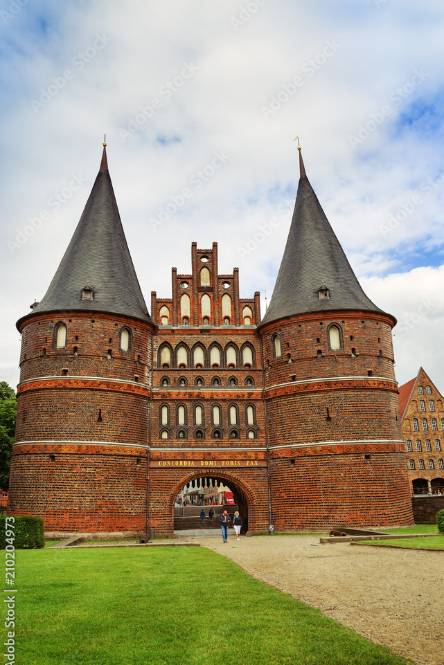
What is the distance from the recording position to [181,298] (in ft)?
94.7

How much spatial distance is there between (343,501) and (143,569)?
44.7ft

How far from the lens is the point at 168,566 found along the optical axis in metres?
13.2

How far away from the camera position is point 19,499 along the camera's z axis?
23.2 meters

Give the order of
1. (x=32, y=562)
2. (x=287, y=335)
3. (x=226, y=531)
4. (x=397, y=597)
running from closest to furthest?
1. (x=397, y=597)
2. (x=32, y=562)
3. (x=226, y=531)
4. (x=287, y=335)

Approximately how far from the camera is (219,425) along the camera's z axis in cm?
2707

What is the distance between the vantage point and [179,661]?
19.5 ft

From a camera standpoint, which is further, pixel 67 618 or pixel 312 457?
pixel 312 457

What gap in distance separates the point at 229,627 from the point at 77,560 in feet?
27.8

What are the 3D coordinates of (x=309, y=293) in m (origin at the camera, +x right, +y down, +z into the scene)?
(4.51, -2.04, 27.26)

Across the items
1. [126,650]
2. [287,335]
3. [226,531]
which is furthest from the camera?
[287,335]

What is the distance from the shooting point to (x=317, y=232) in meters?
29.7

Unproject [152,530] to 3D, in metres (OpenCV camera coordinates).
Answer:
(-3.10, 8.78, 23.41)

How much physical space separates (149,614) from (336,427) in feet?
59.6

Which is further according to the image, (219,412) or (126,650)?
(219,412)

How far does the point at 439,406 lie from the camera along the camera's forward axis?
49.7 metres

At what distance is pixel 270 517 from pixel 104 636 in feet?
65.3

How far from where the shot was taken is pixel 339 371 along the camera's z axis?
25.5 m

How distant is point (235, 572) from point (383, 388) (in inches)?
632

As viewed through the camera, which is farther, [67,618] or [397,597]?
[397,597]

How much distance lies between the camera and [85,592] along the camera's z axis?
9.46m

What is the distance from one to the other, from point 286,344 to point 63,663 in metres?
21.8

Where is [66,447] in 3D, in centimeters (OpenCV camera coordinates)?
(-684, 507, 2330)
